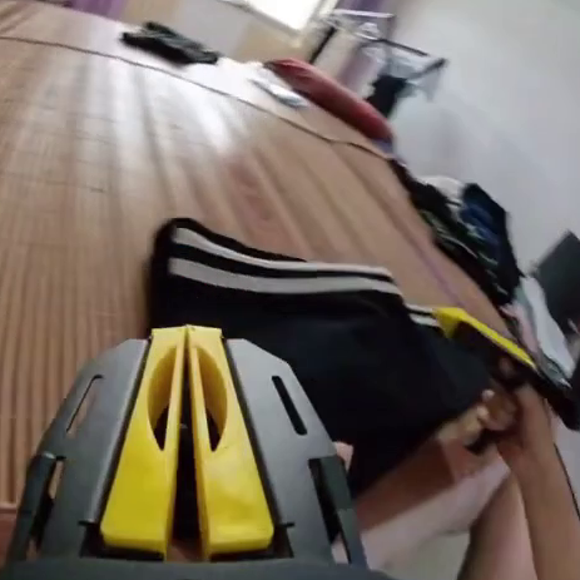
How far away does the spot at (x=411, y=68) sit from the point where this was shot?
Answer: 396.5 cm
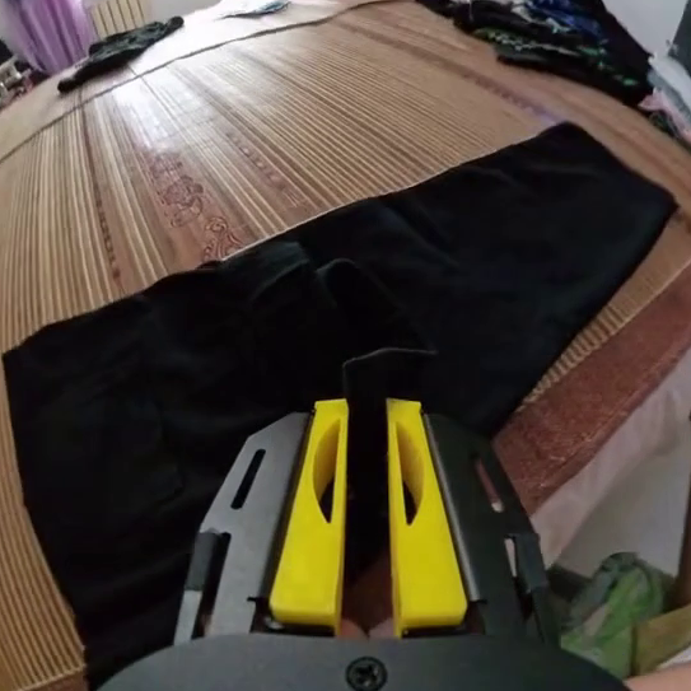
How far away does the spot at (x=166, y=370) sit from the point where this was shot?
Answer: 30.6 cm
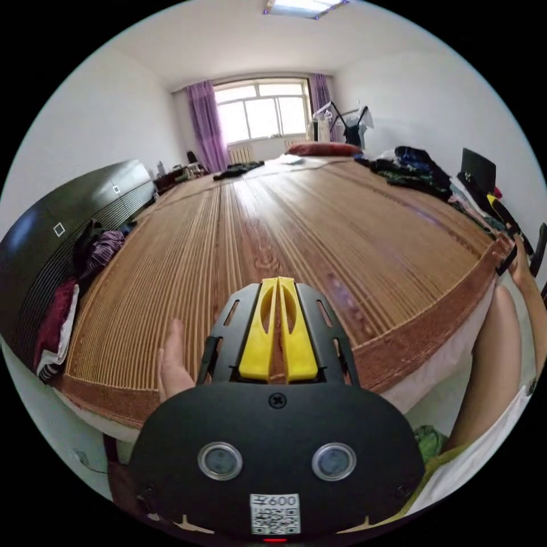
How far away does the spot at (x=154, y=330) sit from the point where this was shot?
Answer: 30.1 cm
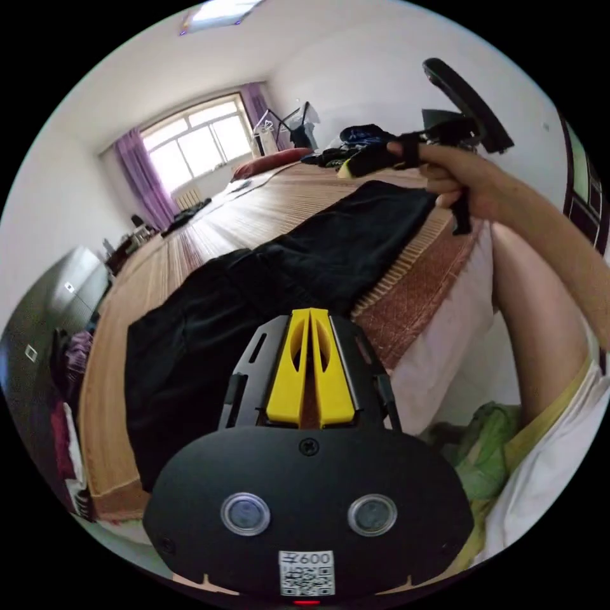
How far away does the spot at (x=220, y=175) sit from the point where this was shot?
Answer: 385.0 cm
